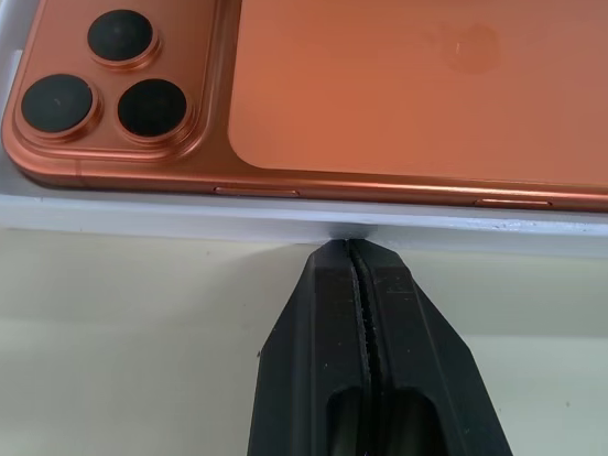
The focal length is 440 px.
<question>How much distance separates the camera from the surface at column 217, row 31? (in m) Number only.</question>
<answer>0.092</answer>
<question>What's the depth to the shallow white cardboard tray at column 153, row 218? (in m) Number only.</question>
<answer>0.091</answer>
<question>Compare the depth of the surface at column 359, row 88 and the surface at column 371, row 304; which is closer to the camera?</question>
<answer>surface at column 371, row 304</answer>
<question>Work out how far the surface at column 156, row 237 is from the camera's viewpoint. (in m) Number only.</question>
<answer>0.104</answer>
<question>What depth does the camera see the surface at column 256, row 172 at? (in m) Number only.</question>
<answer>0.084</answer>
